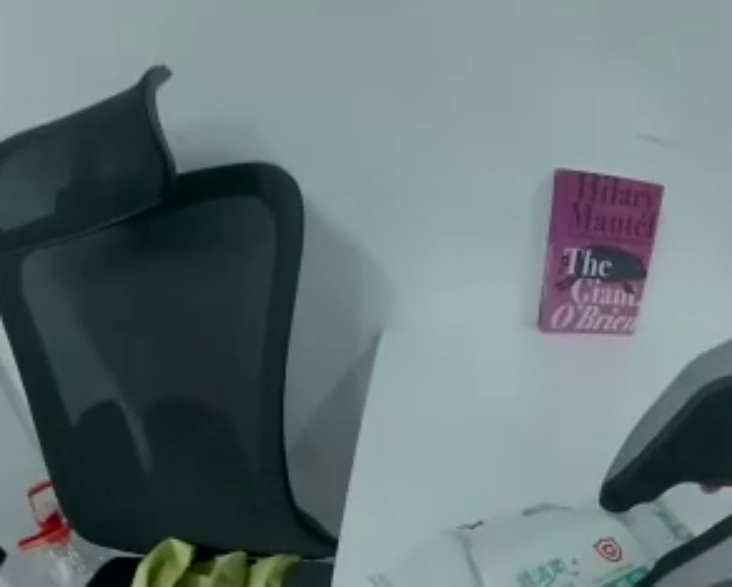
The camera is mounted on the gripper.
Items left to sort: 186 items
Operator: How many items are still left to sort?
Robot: There are 186 items left to sort.
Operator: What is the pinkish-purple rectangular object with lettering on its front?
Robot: It is a book.
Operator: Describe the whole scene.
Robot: A black mesh office chair with a headrest stands on the left beside a white table, near a pale wall. A paperback stands upright on the table, with a white plastic package with green print in front of it and dark gripper fingers reaching in from the right. At the lower left are a clear container with a red top and some yellow-green material.
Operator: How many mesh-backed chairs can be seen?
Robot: Just one.
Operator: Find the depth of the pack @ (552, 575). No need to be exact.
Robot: 5 inches
